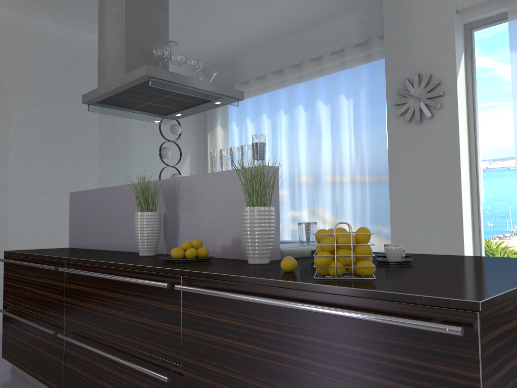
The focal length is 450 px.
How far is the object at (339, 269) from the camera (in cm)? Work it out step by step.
Edge pixels: (327, 268), (346, 268)
Physical span ≈ 5.9 cm
Span in the image = 346 - 327 = 19 px
Distance from the camera = focal length * physical span / span in the image = 450 * 5.9 / 19 = 139.7 cm
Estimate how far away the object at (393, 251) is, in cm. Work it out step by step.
Edge pixels: (384, 252), (405, 252)
Physical span ≈ 10.2 cm
Span in the image = 405 - 384 = 21 px
Distance from the camera = focal length * physical span / span in the image = 450 * 10.2 / 21 = 218.6 cm
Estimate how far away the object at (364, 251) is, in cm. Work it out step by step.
Edge pixels: (353, 252), (372, 252)
Physical span ≈ 5.9 cm
Span in the image = 372 - 353 = 19 px
Distance from the camera = focal length * physical span / span in the image = 450 * 5.9 / 19 = 139.7 cm
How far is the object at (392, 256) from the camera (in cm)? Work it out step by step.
Edge pixels: (375, 259), (413, 259)
Physical span ≈ 15.8 cm
Span in the image = 413 - 375 = 38 px
Distance from the camera = focal length * physical span / span in the image = 450 * 15.8 / 38 = 187.1 cm
